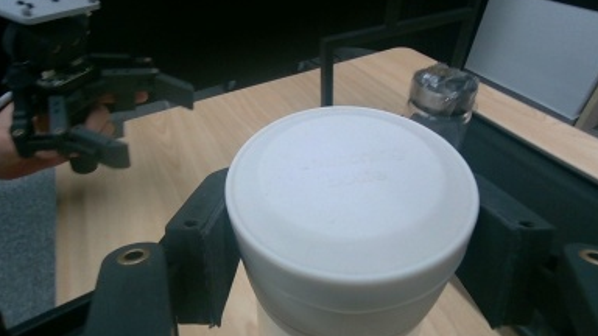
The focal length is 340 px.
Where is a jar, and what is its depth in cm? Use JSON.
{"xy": [352, 183], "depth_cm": 7.6}
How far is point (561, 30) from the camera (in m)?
1.355
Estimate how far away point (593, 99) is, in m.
1.381
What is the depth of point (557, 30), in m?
1.361
